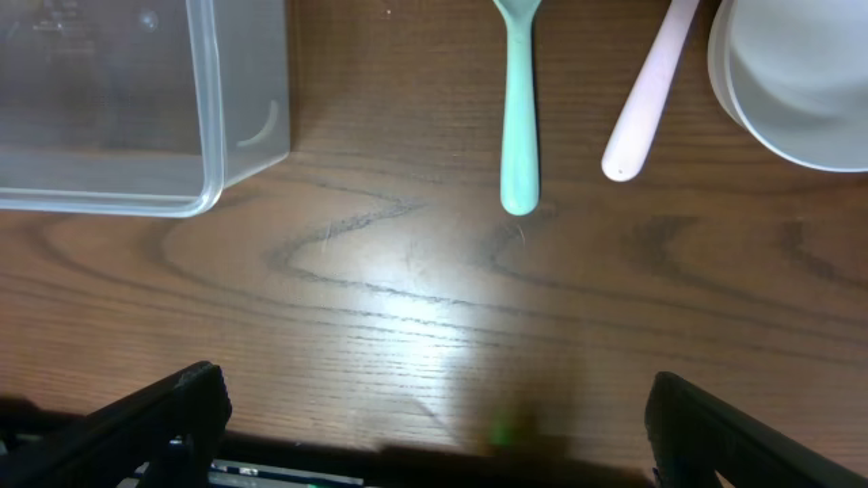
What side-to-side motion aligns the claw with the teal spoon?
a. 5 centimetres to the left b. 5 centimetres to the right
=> b. 5 centimetres to the right
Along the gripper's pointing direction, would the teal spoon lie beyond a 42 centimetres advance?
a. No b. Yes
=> a. No
